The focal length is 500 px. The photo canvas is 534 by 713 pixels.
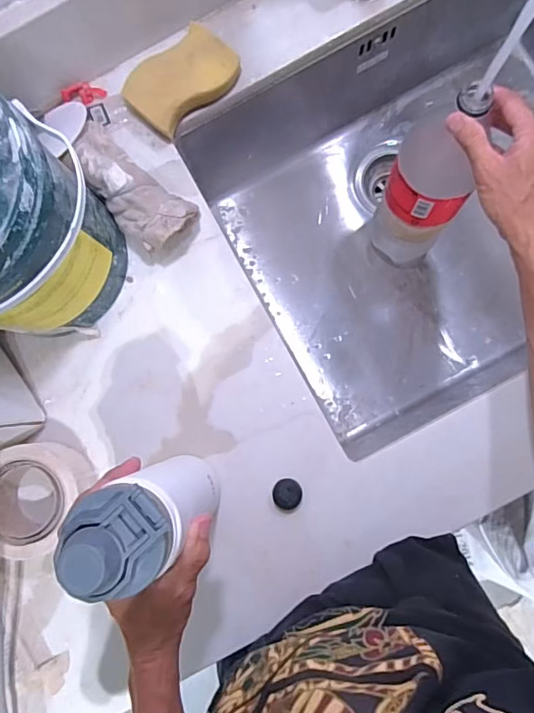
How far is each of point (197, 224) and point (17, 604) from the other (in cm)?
43.4

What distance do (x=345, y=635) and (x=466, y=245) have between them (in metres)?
0.58

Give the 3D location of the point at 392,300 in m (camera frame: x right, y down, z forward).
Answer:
(0.183, -0.082, 0.729)

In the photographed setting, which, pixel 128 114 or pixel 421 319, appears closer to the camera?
pixel 128 114

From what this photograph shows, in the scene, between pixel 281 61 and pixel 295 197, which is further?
pixel 295 197

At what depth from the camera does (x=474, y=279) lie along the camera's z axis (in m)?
0.74

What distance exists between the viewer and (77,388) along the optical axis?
53.2cm

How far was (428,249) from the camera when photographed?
72.5 cm

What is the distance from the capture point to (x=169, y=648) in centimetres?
38.2

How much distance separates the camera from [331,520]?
50.3 centimetres

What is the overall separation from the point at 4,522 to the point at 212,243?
352mm

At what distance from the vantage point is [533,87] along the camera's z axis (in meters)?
0.76

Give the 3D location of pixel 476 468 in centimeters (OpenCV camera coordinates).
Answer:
(20.7, 11.1, 49.6)

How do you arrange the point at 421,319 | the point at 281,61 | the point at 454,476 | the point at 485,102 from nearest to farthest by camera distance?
the point at 485,102 → the point at 454,476 → the point at 281,61 → the point at 421,319

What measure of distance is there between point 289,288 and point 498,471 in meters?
0.40

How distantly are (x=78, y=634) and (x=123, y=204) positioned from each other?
1.431 ft

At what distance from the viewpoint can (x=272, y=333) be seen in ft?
1.72

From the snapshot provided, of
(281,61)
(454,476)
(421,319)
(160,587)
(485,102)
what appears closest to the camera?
(160,587)

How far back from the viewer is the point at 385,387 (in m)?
0.73

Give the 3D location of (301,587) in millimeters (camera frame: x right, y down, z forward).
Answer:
(34, 229, 498)

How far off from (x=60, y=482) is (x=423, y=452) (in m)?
0.35

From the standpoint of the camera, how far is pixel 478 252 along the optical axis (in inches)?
28.75

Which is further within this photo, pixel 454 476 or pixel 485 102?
pixel 454 476
